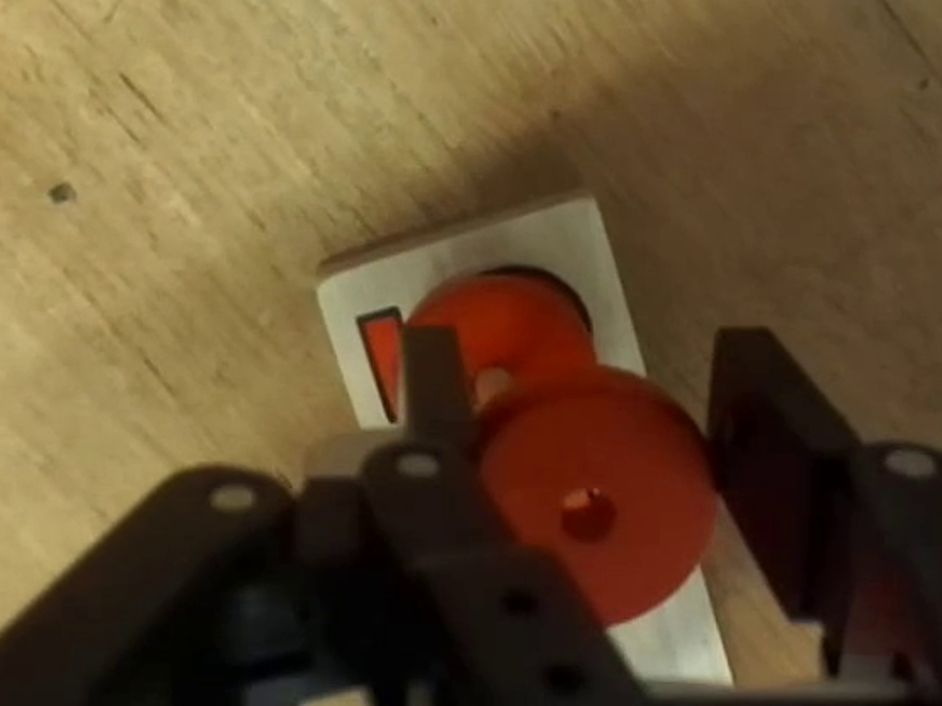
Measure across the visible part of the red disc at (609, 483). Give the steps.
Real size ≈ 3.2 cm
Edges: (516, 390), (695, 569)
Apparent size = √((695 − 516)² + (569 − 390)²) = 253 px
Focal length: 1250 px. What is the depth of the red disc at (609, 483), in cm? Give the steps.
Distance = focal length × real size / apparent size = 1250 × 3.2 / 253 = 15.8 cm
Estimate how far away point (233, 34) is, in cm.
22.9
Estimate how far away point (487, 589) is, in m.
0.098
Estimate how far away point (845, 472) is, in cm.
12.8
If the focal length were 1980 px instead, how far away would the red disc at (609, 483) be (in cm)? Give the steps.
Distance = focal length × real size / apparent size = 1980 × 3.2 / 253 = 25.0 cm
